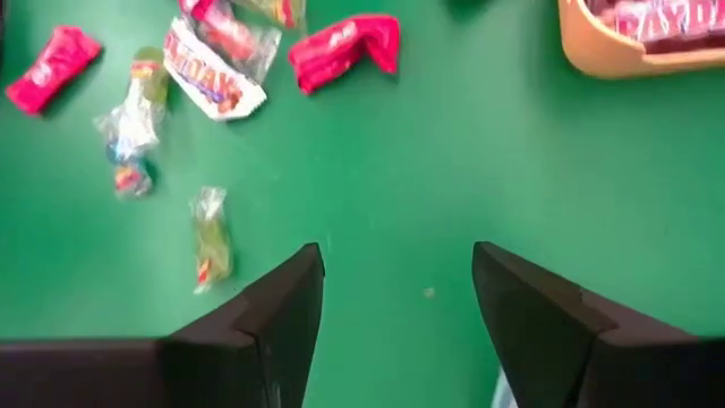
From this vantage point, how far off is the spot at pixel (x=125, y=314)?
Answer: 10.9 in
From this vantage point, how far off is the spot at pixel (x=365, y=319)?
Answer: 9.0 in
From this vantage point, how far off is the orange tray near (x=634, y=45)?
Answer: 6.0 in
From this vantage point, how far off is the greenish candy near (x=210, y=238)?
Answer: 10.1 in
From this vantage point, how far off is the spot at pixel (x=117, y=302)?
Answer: 11.1 in
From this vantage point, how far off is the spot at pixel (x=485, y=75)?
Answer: 8.8 in
